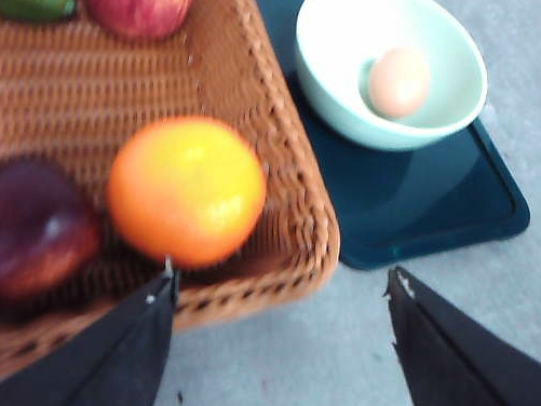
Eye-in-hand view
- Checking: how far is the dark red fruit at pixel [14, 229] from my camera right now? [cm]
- Roughly 19.3 cm.
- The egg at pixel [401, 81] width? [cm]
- 4.3 cm, roughly.
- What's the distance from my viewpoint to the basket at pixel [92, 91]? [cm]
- The camera is 30.3 cm from the basket at pixel [92, 91].
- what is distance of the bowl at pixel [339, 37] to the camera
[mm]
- The bowl at pixel [339, 37] sits about 376 mm away.
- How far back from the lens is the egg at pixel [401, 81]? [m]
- I'd say 0.351 m.
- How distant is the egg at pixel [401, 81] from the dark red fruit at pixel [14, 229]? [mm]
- The distance is about 260 mm.
